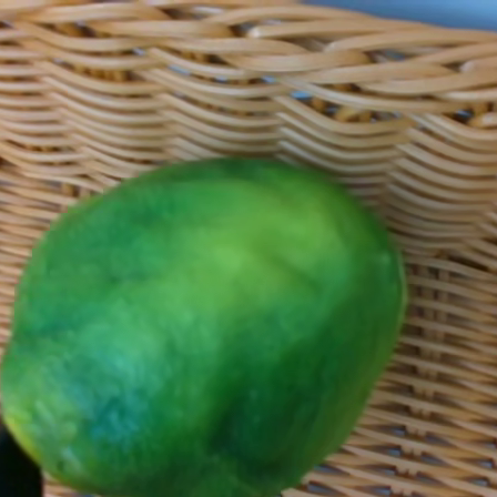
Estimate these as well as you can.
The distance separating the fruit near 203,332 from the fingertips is 0.03 m.
